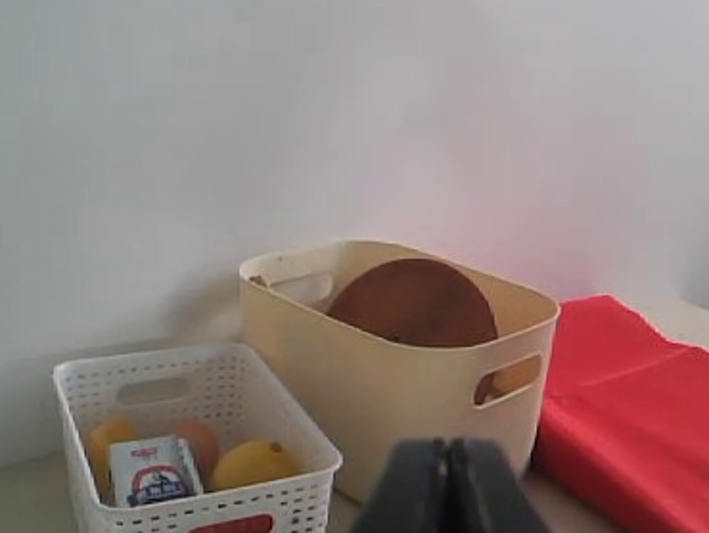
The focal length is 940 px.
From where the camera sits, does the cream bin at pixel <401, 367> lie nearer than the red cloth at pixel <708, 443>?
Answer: Yes
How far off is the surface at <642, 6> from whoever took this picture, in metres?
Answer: Estimated at 0.974 m.
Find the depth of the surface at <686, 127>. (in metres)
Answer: 1.078 m from the camera.
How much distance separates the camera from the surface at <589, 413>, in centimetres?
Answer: Maybe 83.0 cm.
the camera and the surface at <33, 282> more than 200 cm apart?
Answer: No
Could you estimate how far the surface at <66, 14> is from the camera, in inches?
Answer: It's 26.4 in away.
